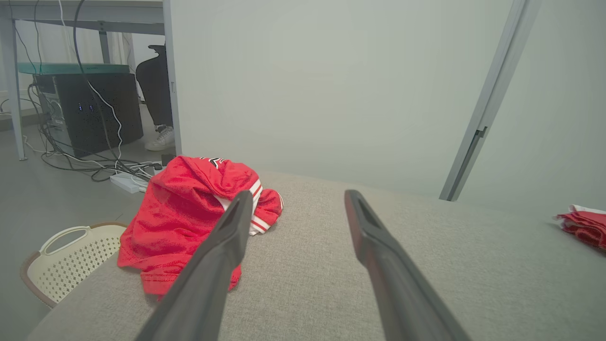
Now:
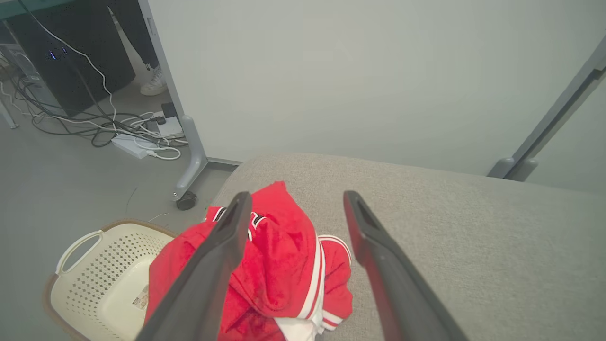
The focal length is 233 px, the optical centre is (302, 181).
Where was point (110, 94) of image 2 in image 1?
[120, 143]
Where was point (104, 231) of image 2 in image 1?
[91, 228]
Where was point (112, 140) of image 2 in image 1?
[111, 177]
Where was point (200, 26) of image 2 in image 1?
[208, 90]
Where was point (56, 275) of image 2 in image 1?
[38, 253]
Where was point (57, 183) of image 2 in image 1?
[50, 204]
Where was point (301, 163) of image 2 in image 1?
[265, 171]
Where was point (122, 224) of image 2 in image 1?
[109, 225]
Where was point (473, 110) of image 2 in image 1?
[400, 157]
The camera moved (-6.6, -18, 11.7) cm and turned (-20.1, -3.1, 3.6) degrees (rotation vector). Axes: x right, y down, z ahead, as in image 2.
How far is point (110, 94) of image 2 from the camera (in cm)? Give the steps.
Same point in image 1: (120, 143)
Lens distortion: too large to triangulate
Estimated depth ≈ 135.6 cm
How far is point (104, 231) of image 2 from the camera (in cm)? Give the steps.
Same point in image 1: (91, 228)
Lens distortion: too large to triangulate
Estimated depth ≈ 53.9 cm
